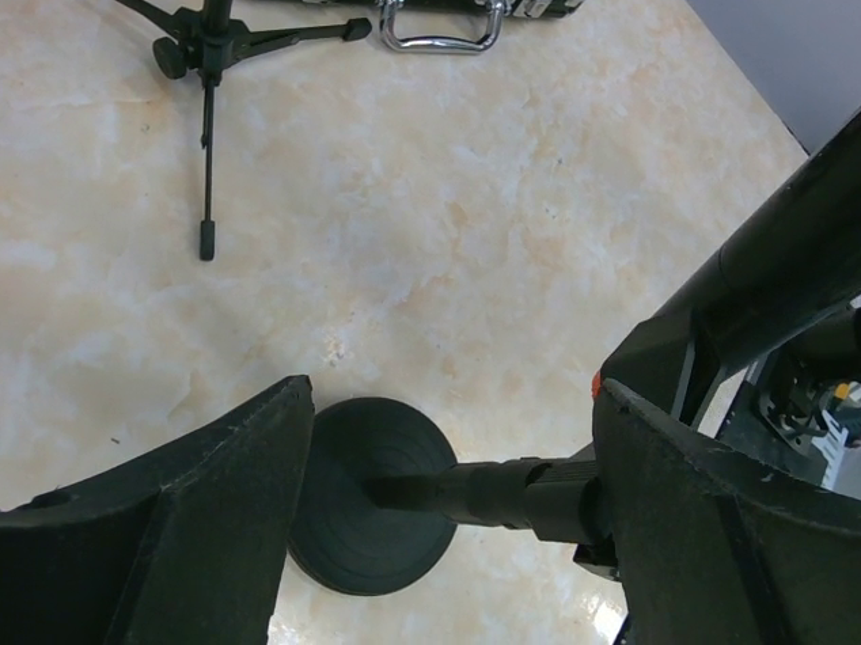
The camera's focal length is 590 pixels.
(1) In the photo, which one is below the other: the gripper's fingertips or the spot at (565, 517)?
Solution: the spot at (565, 517)
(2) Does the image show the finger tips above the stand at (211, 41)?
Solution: no
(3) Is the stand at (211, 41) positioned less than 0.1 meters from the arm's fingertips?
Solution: no
